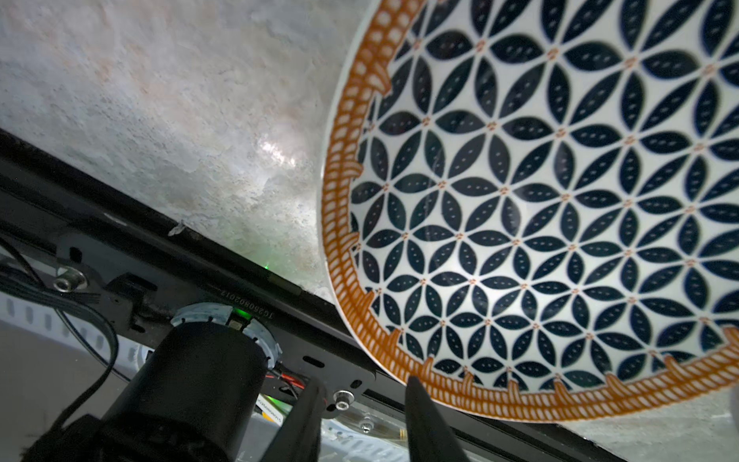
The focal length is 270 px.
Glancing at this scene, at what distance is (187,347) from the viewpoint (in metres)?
0.139

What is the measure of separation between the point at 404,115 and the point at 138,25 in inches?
4.26

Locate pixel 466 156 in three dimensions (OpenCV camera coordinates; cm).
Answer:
(3.8, -2.7, 10.7)

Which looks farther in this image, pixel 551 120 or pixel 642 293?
pixel 642 293

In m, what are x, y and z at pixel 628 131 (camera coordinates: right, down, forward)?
(0.096, -0.034, 0.103)

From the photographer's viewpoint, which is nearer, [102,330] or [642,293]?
[642,293]

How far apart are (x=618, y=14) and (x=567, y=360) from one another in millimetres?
139

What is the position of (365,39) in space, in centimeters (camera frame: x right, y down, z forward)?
(-0.1, -4.4, 6.7)

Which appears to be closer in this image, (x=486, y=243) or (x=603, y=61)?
(x=603, y=61)

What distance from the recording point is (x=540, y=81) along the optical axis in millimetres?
96

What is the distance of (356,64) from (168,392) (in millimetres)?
148

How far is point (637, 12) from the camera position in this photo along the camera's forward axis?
0.086 meters

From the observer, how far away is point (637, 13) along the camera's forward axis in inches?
3.39

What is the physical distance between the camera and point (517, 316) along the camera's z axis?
143mm

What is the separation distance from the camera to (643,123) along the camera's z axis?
101 mm

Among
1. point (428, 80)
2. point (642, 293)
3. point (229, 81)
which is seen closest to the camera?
point (428, 80)

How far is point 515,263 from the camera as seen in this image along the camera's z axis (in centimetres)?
13.0

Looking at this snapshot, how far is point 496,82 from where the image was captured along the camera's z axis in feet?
0.312

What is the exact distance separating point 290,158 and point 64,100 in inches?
3.94

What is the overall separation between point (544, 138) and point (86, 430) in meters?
0.199

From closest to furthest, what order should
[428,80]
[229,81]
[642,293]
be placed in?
[428,80]
[229,81]
[642,293]

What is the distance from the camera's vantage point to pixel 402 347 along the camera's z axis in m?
0.124

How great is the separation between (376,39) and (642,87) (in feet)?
0.316
